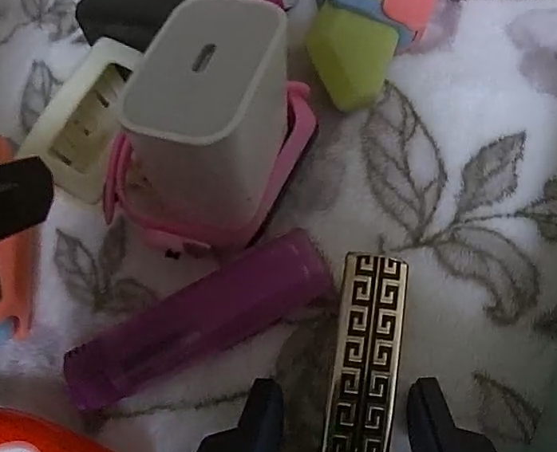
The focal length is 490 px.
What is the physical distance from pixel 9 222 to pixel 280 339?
3.06 inches

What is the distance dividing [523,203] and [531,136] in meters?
0.026

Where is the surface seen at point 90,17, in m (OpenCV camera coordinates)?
(-0.064, -0.069, 0.145)

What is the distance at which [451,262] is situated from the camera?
0.429 ft

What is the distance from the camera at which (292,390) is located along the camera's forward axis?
12.4cm

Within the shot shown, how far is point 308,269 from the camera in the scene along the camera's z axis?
0.415 feet

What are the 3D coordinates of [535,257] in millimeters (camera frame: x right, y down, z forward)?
(73, 8, 127)

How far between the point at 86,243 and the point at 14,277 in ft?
0.088

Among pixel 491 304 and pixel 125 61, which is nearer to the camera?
pixel 491 304

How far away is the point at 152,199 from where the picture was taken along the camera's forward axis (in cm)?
12.6

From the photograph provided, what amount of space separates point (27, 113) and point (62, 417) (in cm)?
12.2

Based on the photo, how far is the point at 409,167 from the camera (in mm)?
145

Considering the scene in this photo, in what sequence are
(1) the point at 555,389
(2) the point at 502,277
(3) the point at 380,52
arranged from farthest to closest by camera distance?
(3) the point at 380,52
(2) the point at 502,277
(1) the point at 555,389

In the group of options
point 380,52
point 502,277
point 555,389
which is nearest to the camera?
point 555,389

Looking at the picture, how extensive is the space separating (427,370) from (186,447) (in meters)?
0.068

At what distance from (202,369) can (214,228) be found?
0.127 ft

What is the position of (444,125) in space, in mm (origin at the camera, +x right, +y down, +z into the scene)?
(53, -33, 149)

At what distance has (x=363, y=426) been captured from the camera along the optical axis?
0.100 m

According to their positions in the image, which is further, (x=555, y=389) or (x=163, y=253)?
(x=163, y=253)

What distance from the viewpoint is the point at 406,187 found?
0.467ft

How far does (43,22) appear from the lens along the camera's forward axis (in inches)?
8.17

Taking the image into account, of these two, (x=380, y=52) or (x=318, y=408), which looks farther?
(x=380, y=52)

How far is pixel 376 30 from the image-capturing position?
0.152m
